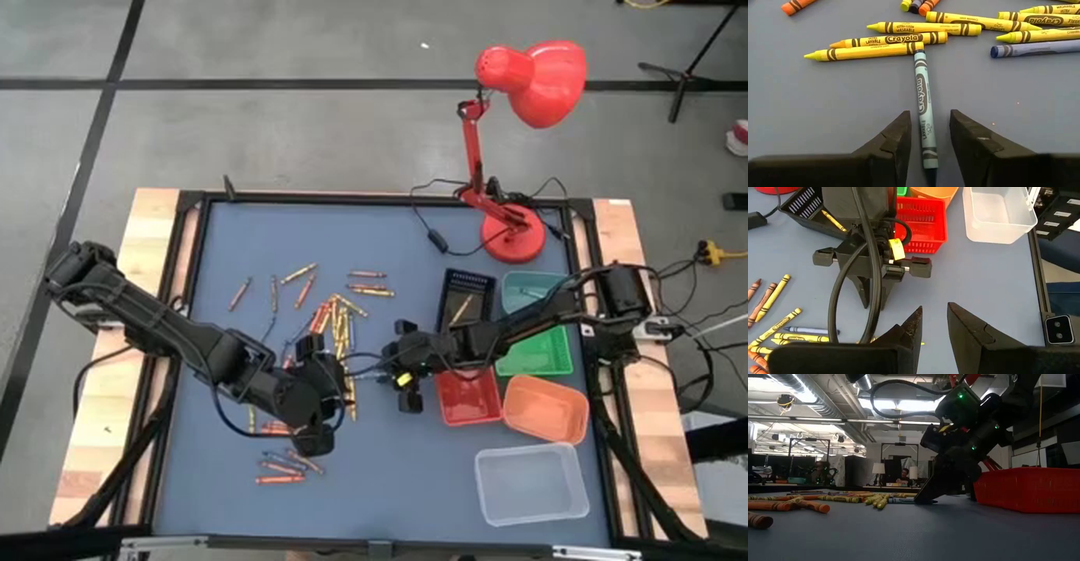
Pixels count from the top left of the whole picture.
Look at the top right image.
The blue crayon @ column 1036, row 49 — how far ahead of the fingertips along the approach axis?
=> 30 millimeters
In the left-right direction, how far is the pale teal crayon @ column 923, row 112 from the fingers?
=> 4 millimeters to the left
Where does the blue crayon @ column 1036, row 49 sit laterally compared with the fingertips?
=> 79 millimeters to the right
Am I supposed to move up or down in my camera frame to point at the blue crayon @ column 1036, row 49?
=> Up
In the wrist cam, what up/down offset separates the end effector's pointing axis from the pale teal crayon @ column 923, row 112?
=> 6 millimeters up
